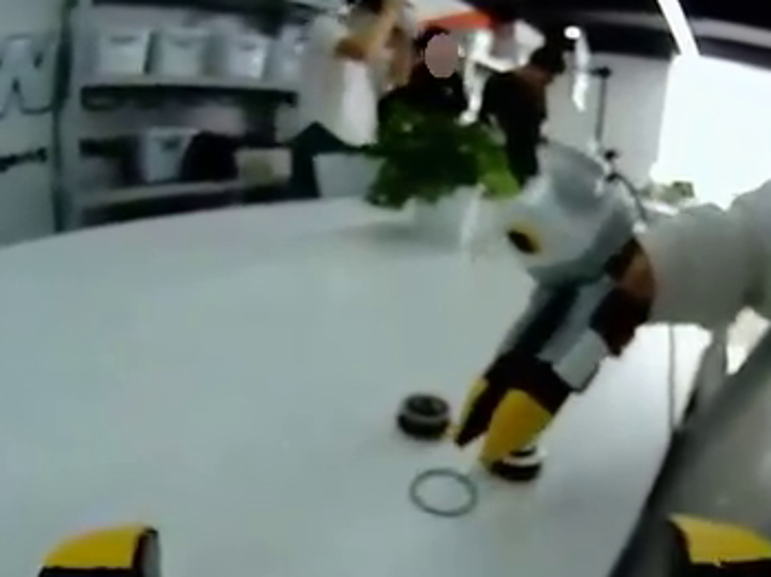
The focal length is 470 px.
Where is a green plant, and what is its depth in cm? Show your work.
Location: (432, 157)
Endpoints: (375, 156), (505, 156)
Span in pixels = 505 - 375 = 130 px
True span ≈ 27.9 cm
Depth = focal length × true span / span in pixels = 470 × 27.9 / 130 = 100.9 cm
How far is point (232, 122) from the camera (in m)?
2.603
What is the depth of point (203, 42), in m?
1.866
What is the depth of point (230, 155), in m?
2.290
